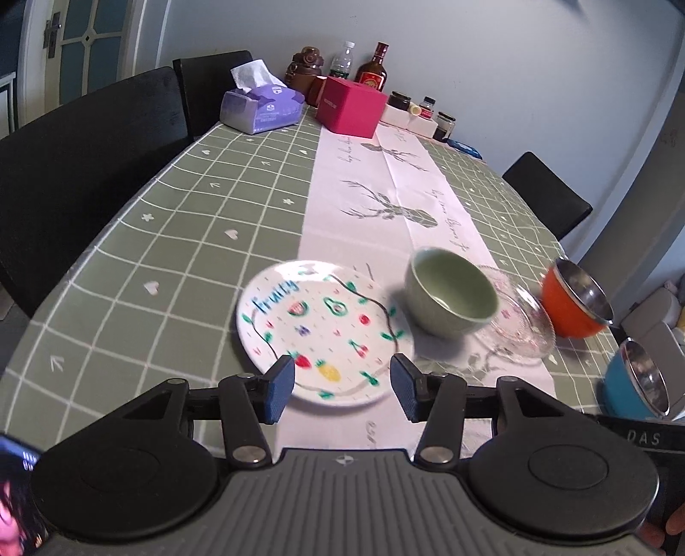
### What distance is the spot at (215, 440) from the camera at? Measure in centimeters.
Roughly 17.4 cm.

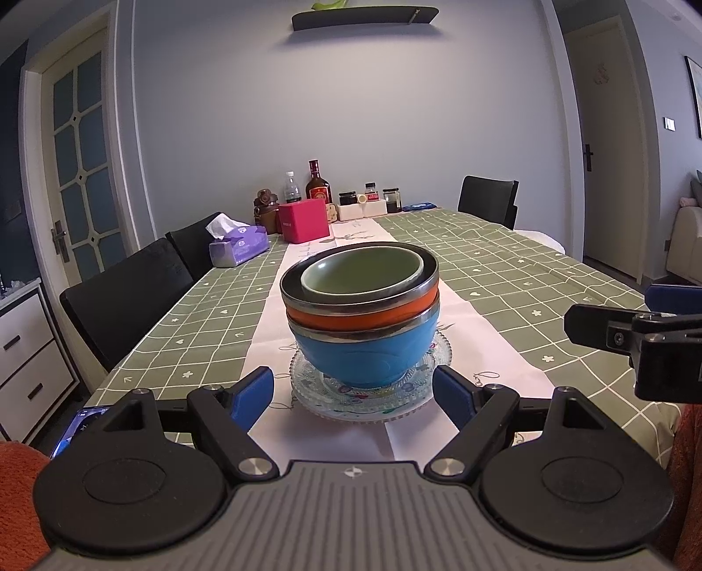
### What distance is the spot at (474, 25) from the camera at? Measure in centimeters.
Roughly 106.1 cm.

